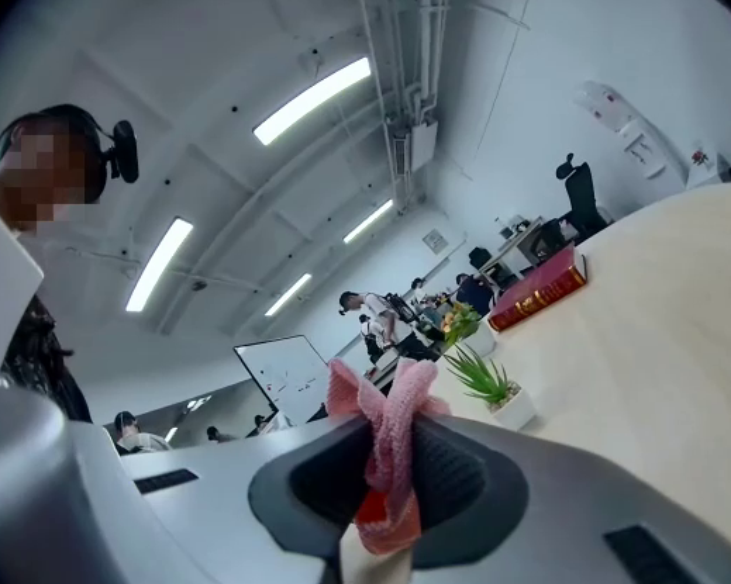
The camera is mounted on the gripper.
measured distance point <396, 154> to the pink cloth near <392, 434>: 3.95 m.
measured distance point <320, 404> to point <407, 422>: 2.35 m.
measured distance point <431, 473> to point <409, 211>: 5.69 m.
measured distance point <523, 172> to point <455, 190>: 1.79 m.
